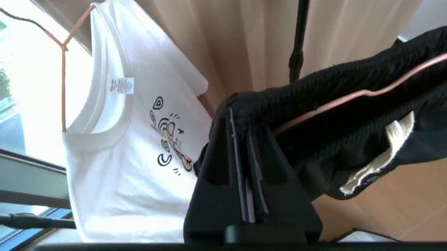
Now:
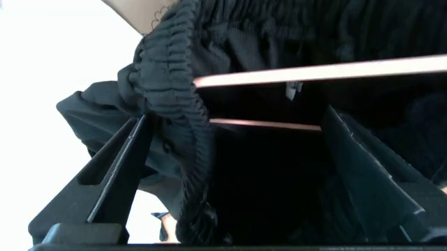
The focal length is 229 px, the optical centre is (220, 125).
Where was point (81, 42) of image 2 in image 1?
[139, 51]
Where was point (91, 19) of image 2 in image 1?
[146, 31]
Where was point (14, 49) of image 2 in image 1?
[96, 52]
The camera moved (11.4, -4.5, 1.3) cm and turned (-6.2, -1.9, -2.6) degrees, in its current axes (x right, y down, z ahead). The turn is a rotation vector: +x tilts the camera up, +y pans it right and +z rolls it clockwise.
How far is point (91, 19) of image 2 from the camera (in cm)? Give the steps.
Same point in image 1: (146, 31)
Lens distortion: small
Without the rotation = (146, 31) rotated by (6.2, 1.9, 2.6) degrees = (156, -2)
Disparity in x = 156 - 91 = 65 px
Pixels from centre = 156 - 220 = -64 px
Depth = (focal length * move right - pixels from centre * move ahead) / disparity = (229 * 11.4 - (-64) * 1.3) / 65 = (2610.6 - (-83.2)) / 65 = 2693.8 / 65 = 41.4 cm
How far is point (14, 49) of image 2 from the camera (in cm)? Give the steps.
Same point in image 1: (96, 52)
Lens distortion: small
Without the rotation = (96, 52) rotated by (6.2, 1.9, 2.6) degrees = (105, 20)
Disparity in x = 105 - 14 = 91 px
Pixels from centre = 105 - 220 = -115 px
Depth = (focal length * move right - pixels from centre * move ahead) / disparity = (229 * 11.4 - (-115) * 1.3) / 91 = (2610.6 - (-149.5)) / 91 = 2760.1 / 91 = 30.3 cm
